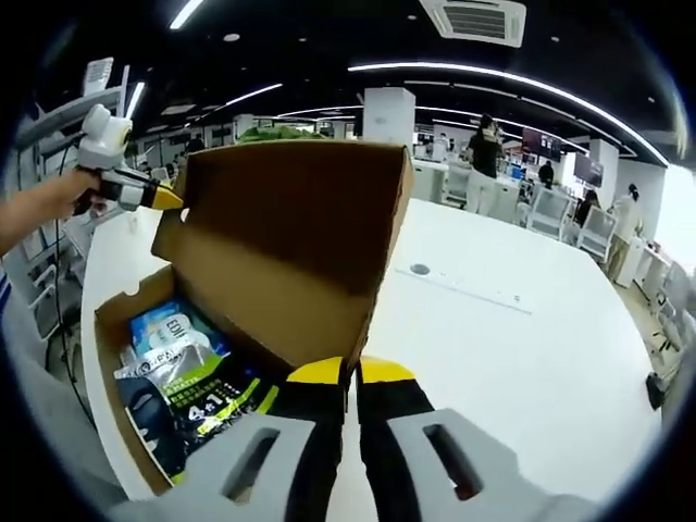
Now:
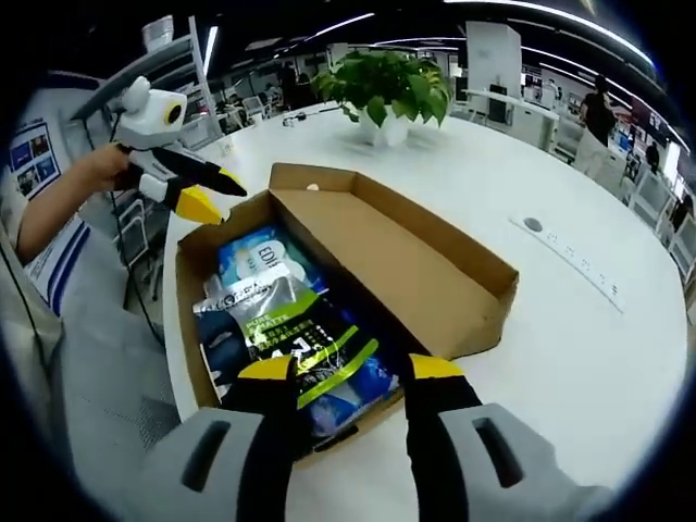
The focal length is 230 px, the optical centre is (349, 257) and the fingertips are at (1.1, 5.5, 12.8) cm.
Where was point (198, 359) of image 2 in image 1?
[125, 420]
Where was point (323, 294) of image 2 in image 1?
[226, 356]
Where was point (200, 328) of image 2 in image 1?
[123, 393]
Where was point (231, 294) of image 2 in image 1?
[146, 361]
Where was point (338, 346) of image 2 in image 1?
[246, 397]
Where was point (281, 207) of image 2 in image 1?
[182, 279]
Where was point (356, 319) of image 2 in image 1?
[257, 372]
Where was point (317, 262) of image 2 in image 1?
[218, 330]
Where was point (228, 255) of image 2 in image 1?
[140, 327]
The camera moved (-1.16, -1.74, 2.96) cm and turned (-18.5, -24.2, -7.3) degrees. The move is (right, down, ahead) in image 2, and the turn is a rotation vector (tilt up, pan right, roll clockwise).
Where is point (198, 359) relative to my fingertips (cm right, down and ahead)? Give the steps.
Same point in image 1: (125, 420)
Lens distortion: too large to triangulate
Depth ≈ 15.1 cm
Right of the camera ≈ -12.9 cm
Down from the camera ≈ 8.8 cm
From the fingertips = (right, down, depth) - fingertips = (-12.9, 8.8, 15.1) - (1.1, 5.5, 12.8) = (-14.0, 3.3, 2.3) cm
If I closed now, would that point be between the fingertips? no
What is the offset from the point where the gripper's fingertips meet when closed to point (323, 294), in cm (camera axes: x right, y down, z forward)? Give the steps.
Same point in image 1: (226, 356)
Lens distortion: too large to triangulate
Depth ≈ 21.3 cm
Right of the camera = (x - centre x) * depth / focal length = (323 - 349) * 21.3 / 230 = -2.4 cm
Down from the camera = (y - centre y) * depth / focal length = (294 - 257) * 21.3 / 230 = 3.4 cm
From the fingertips = (right, down, depth) - fingertips = (-2.4, 3.4, 21.3) - (1.1, 5.5, 12.8) = (-3.5, -2.1, 8.5) cm
If I closed now, would that point be between the fingertips? no
